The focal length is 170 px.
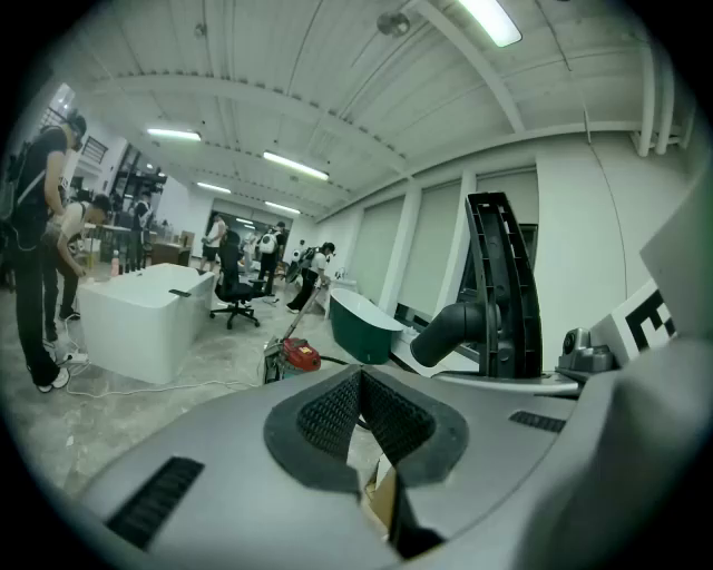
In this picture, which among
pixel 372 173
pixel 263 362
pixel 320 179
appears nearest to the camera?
pixel 263 362

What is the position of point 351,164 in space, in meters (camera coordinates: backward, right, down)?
(-2.714, -0.137, -2.158)

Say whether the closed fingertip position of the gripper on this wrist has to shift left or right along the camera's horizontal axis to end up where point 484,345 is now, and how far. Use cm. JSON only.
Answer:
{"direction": "right", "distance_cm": 8.4}

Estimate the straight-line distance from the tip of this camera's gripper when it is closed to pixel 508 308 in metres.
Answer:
0.119

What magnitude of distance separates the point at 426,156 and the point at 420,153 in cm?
11.5

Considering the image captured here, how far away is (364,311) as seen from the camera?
2552 mm

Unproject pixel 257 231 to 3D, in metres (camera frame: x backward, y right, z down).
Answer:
(-5.037, -3.398, -1.708)

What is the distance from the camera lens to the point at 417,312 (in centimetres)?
275.7

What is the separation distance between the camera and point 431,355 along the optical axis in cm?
14.3

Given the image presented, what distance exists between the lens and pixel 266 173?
344.5 centimetres

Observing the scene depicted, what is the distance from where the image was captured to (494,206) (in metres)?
0.135

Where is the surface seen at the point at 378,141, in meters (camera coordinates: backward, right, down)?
(-1.979, 0.274, -1.993)

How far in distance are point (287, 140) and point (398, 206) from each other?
7.417 ft

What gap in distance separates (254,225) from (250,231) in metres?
0.252

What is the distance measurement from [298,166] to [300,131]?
0.593 m

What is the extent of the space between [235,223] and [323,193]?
3244 mm

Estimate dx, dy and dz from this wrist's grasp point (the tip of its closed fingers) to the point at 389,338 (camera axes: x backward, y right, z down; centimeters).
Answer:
(-171.5, 33.5, 59.7)

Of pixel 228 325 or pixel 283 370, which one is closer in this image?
pixel 283 370

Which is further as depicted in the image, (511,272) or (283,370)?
(283,370)

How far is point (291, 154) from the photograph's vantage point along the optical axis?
2.593 m

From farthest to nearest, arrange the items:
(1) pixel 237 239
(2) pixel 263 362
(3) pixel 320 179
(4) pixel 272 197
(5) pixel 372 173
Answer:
1. (4) pixel 272 197
2. (3) pixel 320 179
3. (5) pixel 372 173
4. (1) pixel 237 239
5. (2) pixel 263 362

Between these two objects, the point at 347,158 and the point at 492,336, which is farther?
the point at 347,158

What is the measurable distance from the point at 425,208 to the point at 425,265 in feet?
2.974

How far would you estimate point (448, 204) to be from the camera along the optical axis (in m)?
2.015

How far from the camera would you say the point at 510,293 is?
11.3 cm

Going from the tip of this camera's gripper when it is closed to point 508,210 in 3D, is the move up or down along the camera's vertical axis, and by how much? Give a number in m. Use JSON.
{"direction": "up", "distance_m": 0.124}

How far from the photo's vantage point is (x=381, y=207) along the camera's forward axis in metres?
3.345
